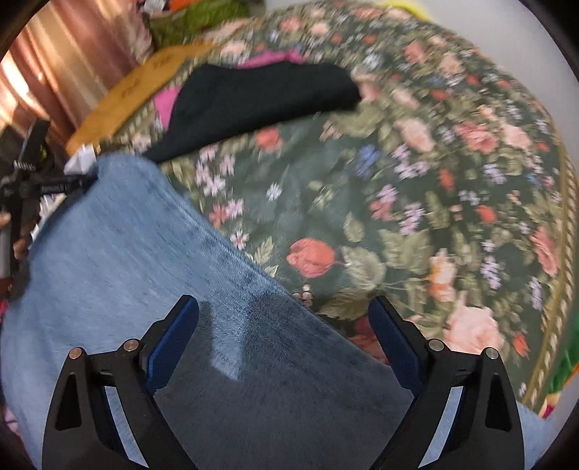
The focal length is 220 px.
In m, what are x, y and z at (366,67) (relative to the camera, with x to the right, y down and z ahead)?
(0.144, -0.298, 0.278)

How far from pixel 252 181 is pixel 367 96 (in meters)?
0.14

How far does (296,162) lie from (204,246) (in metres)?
0.09

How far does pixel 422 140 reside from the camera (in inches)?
6.42

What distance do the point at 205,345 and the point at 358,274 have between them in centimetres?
10.7

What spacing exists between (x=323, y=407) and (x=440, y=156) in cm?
22.8

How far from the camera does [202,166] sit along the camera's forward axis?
163 mm

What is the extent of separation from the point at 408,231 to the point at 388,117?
0.11m

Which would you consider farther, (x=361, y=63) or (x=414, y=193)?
(x=361, y=63)

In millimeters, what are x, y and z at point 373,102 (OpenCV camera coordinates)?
(84, -128, 167)

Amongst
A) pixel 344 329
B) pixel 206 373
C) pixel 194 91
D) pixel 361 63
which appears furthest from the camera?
pixel 361 63

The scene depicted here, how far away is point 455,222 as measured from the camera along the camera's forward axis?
0.485 ft

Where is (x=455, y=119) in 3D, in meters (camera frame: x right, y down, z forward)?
(0.231, -0.162, 0.197)

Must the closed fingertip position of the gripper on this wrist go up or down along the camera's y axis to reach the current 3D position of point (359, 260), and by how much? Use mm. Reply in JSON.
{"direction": "up", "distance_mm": 23}

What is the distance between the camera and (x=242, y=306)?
5.15 inches

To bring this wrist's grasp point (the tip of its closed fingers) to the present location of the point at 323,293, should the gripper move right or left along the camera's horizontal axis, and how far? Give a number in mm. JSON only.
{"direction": "right", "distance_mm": 25}

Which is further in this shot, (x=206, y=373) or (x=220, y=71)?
(x=220, y=71)

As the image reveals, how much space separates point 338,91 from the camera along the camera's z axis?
0.14 meters

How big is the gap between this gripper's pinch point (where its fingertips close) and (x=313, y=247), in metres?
0.04

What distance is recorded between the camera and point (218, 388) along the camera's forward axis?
0.350 feet

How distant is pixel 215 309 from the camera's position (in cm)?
12.8

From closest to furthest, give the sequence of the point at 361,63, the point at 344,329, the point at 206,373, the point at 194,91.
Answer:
the point at 206,373
the point at 344,329
the point at 194,91
the point at 361,63

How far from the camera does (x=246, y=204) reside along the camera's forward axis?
0.16 meters

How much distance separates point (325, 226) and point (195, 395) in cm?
14.0

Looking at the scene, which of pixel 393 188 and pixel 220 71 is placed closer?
pixel 393 188

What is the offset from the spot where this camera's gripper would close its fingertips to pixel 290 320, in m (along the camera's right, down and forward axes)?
(0.003, 0.012, 0.001)

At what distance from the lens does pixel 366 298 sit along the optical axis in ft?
0.45
